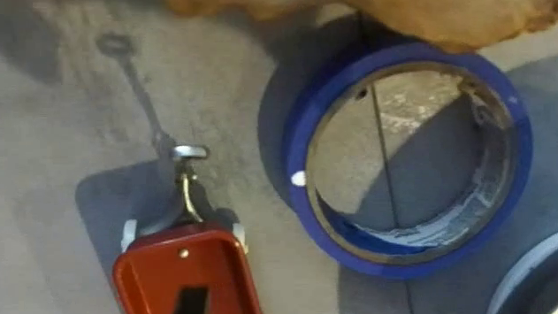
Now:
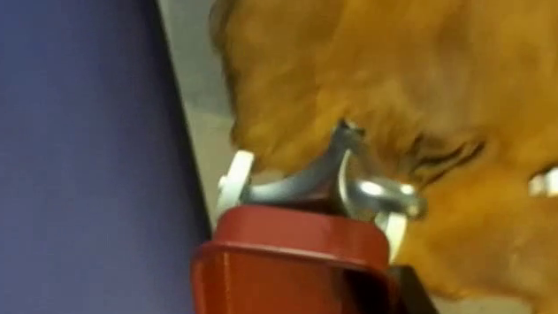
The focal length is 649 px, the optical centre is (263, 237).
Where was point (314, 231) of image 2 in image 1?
moved
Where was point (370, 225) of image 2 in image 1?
moved
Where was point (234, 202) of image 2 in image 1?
moved
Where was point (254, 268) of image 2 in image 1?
moved
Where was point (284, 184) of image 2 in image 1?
moved
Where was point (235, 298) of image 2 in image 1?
moved
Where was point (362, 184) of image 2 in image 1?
moved
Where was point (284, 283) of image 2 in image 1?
moved
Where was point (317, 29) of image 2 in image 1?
out of view
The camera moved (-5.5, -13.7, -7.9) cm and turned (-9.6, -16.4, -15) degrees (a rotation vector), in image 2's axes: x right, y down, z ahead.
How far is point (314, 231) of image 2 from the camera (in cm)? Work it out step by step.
Same point in image 1: it moved, so can't triangulate
Depth by eye ≈ 14.9 cm
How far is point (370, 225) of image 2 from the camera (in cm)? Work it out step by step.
Same point in image 1: it moved, so can't triangulate
Depth by eye ≈ 15.5 cm
